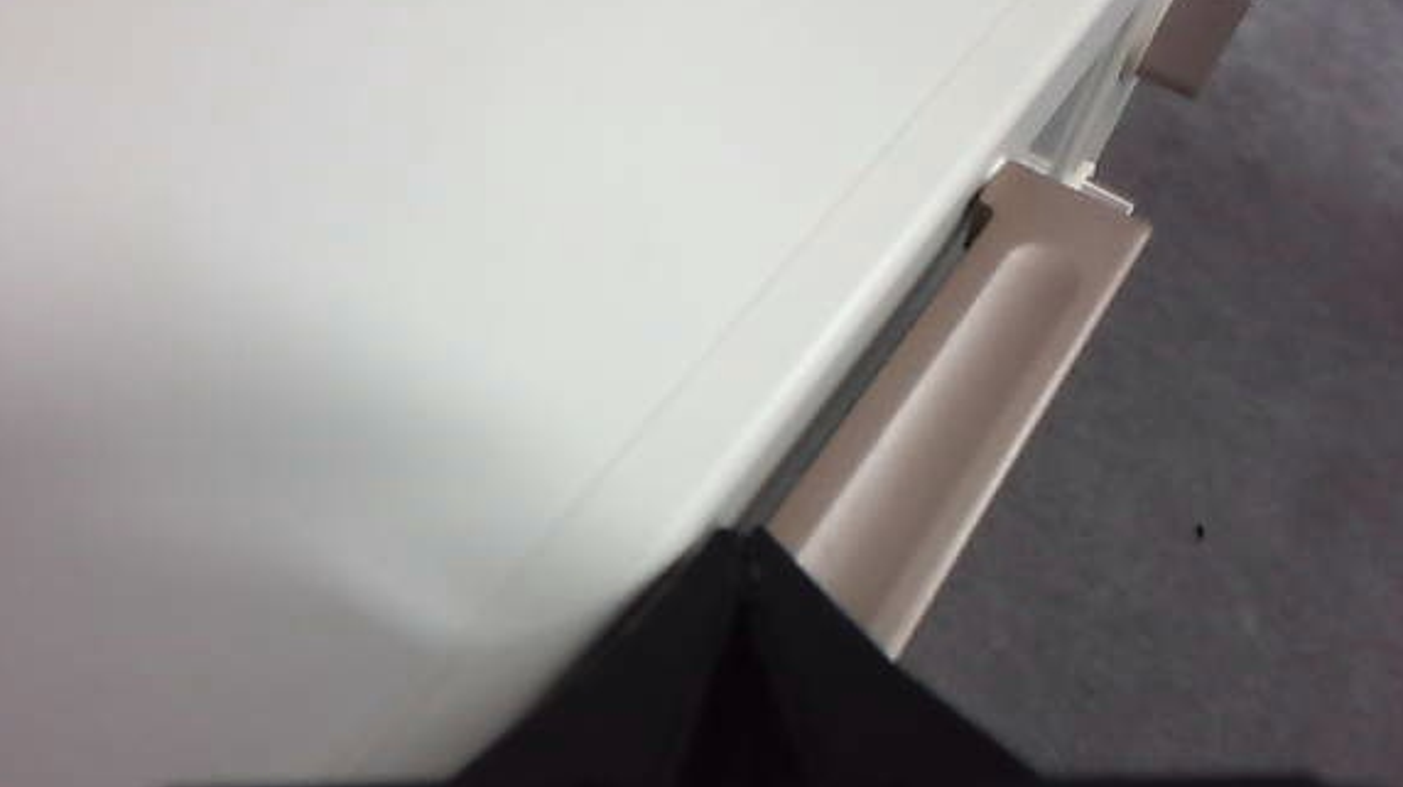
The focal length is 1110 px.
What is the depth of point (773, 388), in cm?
14.1
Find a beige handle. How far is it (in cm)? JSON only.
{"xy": [886, 506], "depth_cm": 14.6}
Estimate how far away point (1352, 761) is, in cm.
32.8
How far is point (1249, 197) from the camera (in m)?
0.456
